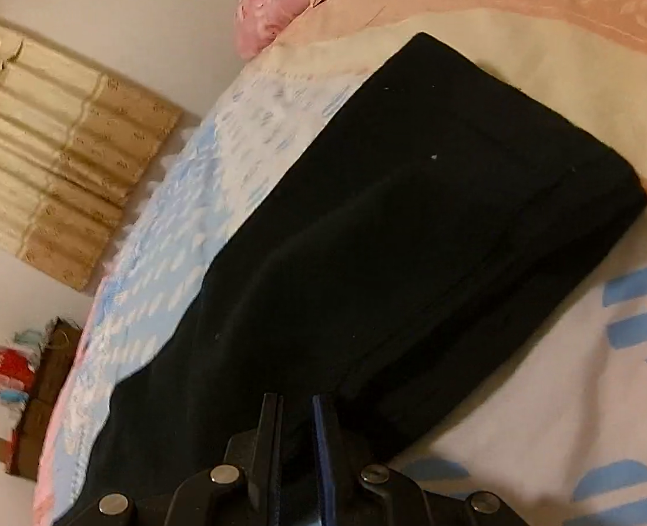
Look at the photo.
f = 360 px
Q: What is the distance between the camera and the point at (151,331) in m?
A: 0.34 m.
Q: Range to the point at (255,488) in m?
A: 0.07 m.
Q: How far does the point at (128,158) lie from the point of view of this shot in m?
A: 1.98 m.
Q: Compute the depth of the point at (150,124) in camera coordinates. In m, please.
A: 1.93 m.
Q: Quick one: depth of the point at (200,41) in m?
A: 1.83 m.
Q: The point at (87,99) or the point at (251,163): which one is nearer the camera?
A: The point at (251,163).
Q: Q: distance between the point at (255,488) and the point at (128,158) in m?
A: 2.37 m.
